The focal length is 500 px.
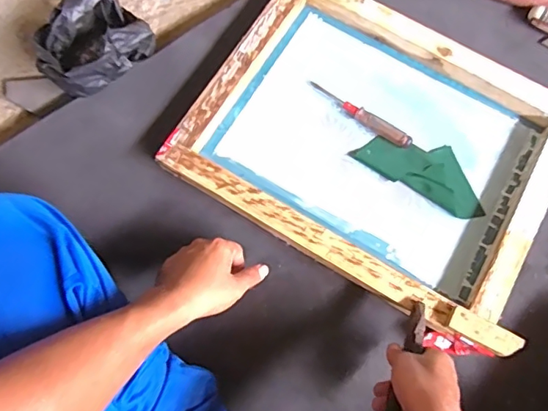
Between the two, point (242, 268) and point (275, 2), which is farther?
point (275, 2)

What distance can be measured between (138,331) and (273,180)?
0.289 meters

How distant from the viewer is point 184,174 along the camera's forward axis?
663mm

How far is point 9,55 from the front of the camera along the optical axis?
30.32 inches

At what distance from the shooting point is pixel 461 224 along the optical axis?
0.662 meters

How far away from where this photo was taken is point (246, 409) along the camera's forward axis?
0.624m

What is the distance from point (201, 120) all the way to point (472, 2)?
465 millimetres

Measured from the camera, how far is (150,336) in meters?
0.502

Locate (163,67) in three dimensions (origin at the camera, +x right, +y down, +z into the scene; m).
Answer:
(-0.161, -0.202, 0.723)

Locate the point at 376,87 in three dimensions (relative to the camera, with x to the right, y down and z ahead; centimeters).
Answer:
(15.2, -17.5, 72.7)

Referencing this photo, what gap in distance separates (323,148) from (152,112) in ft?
0.820

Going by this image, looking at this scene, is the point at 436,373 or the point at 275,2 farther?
the point at 275,2

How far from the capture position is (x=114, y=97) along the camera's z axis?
703 mm

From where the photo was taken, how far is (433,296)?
61.0 centimetres

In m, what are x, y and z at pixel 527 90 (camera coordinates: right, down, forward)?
(0.354, -0.161, 0.684)

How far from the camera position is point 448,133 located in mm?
702

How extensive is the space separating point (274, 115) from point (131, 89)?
0.678 ft

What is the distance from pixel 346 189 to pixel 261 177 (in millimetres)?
119

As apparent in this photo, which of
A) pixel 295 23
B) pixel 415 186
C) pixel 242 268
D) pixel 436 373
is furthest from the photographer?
pixel 295 23

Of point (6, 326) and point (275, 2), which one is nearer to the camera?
point (6, 326)

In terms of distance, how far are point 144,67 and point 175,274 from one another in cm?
32.6

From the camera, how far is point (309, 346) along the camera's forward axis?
2.144 ft

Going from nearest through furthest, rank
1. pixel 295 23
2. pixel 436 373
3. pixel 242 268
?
pixel 436 373 < pixel 242 268 < pixel 295 23
